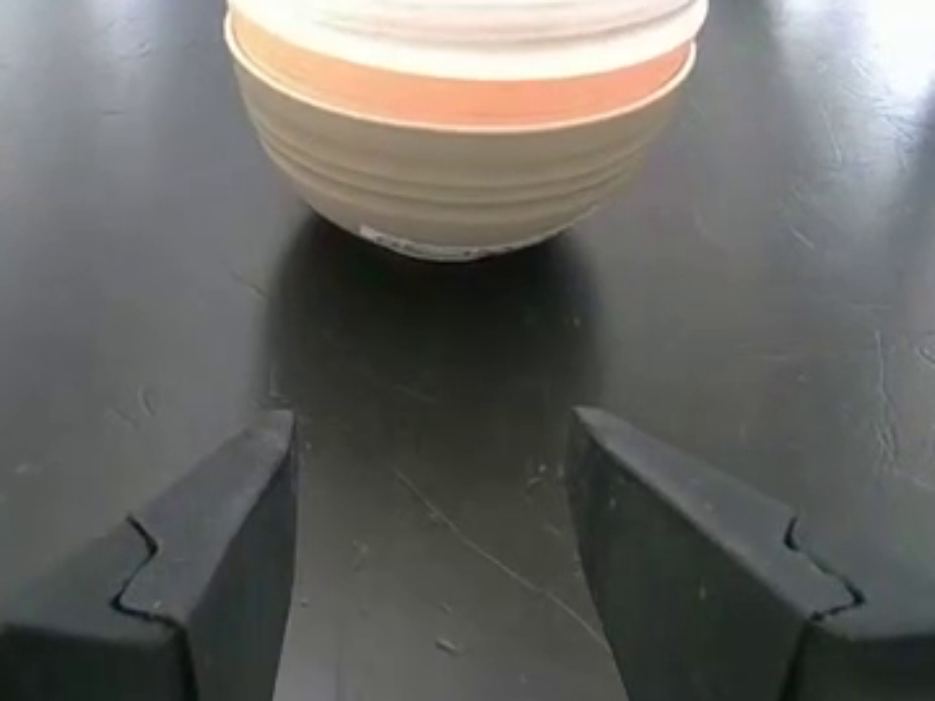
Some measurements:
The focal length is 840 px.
the beige bowl @ x=448, y=193 left-right relation to gripper: right
forward gap from the fingertips along the gripper's axis to the beige bowl @ x=448, y=193: 143 mm
